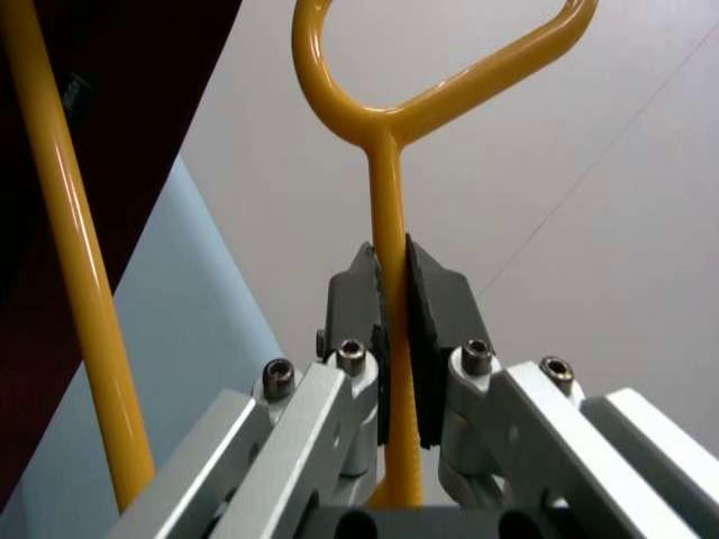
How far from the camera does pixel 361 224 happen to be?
0.67 meters

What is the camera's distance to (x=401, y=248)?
0.408 feet

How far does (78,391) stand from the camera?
0.58 metres

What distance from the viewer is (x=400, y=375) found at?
0.396 feet

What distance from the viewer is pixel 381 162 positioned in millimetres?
126

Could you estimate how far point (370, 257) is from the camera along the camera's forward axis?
4.87 inches

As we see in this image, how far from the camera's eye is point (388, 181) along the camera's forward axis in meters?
0.12

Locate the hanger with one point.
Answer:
(388,191)

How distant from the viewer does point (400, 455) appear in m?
0.12

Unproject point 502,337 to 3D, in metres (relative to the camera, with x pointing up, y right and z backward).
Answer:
(-0.079, 0.234, -0.578)
